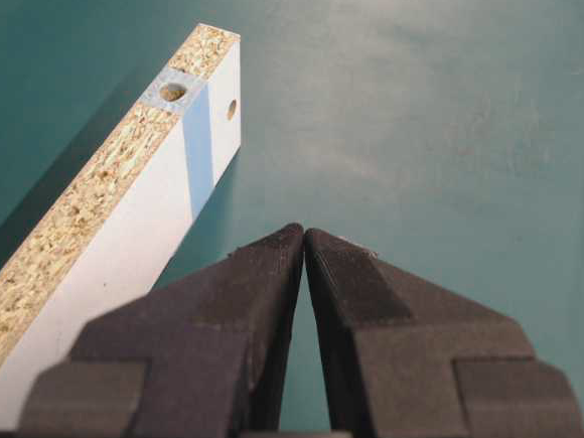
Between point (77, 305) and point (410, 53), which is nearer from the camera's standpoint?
point (77, 305)

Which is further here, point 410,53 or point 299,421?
point 410,53

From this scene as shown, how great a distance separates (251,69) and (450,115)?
0.282 feet

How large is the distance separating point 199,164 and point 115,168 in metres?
0.046

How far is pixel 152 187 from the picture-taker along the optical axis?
176 millimetres

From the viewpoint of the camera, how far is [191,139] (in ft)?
0.634

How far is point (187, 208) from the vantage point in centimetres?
21.1

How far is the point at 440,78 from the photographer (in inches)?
10.94

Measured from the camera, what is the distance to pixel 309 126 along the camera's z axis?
0.256 metres

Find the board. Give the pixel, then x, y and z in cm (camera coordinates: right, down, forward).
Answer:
[127, 271], at (-4.5, 1.4, 17.6)

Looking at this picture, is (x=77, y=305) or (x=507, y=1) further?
(x=507, y=1)

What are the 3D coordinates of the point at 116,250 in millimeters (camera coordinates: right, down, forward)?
(-45, 8, 165)

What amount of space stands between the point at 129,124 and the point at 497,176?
142 mm

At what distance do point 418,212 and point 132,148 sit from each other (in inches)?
4.31

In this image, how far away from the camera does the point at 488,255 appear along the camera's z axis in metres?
0.223

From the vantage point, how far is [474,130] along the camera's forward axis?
260 millimetres

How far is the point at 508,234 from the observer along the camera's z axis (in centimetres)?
22.9

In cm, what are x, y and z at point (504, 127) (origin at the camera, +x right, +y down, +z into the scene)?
(8.7, -3.7, 26.2)
